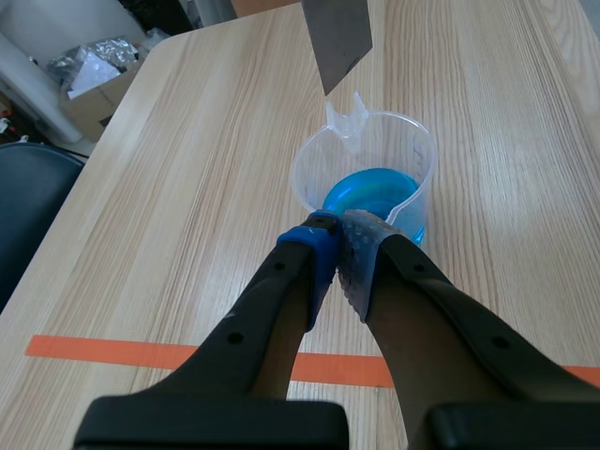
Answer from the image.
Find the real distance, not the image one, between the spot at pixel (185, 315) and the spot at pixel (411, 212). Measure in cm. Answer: 21.1 cm
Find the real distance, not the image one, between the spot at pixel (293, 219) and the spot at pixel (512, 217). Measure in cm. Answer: 17.7 cm
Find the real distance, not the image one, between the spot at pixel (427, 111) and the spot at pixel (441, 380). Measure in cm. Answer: 34.2 cm
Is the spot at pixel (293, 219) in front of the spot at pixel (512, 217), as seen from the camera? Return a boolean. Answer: false
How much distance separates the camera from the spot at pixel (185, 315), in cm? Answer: 31.7 cm
